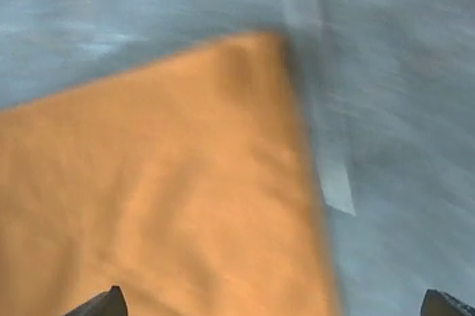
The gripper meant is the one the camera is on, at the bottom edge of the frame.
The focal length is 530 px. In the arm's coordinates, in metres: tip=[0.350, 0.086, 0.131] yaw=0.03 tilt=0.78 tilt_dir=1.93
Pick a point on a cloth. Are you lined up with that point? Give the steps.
Cloth: at (156, 179)
Going straight down, the gripper lands at: (349, 239)
Offset right in the image ~ -0.104 m
Offset up in the image ~ 0.029 m
Image right, in the arm's axes = (cos(yaw), sin(yaw)) = (cos(0.03), sin(0.03)) = (1.000, 0.030)
Image up, in the arm's axes = (-sin(yaw), cos(yaw)) = (-0.030, 1.000)
Move = offset right * image right + offset up * image up = -0.104 * (1.000, 0.030) + 0.029 * (-0.030, 1.000) = (-0.105, 0.026) m
Target = tip + move = (0.350, 0.086) + (-0.105, 0.026) = (0.245, 0.112) m
Length of the move = sqrt((-0.105)**2 + 0.026**2) = 0.108 m
Lined up (within 0.02 m)? 0.108 >= 0.02, so no
